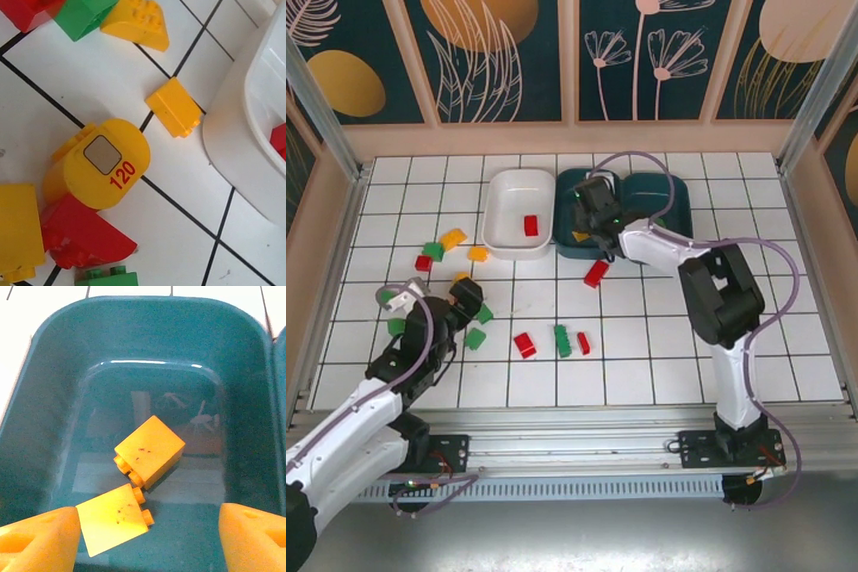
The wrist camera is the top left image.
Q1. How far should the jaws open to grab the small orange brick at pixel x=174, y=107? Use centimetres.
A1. Around 4.2 cm, I'd say.

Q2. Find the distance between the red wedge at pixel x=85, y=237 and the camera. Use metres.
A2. Approximately 0.169 m.

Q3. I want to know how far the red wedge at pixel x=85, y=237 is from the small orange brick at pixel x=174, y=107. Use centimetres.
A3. 13.6 cm or so.

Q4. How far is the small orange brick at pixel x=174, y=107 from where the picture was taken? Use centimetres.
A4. 26.7 cm.

